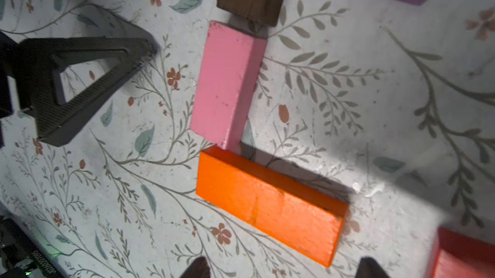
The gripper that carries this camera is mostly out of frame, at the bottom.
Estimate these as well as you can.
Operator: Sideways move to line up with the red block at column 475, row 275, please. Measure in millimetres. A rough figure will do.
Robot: right: 73 mm
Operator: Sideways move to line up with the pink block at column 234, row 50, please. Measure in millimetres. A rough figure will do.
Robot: left: 28 mm
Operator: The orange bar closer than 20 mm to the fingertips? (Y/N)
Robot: N
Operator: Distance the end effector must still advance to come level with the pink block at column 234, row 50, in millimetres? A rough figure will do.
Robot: 71 mm
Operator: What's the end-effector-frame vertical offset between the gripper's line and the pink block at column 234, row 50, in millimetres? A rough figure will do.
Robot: up: 59 mm
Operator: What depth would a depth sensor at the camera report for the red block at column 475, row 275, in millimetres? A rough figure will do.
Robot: 101 mm
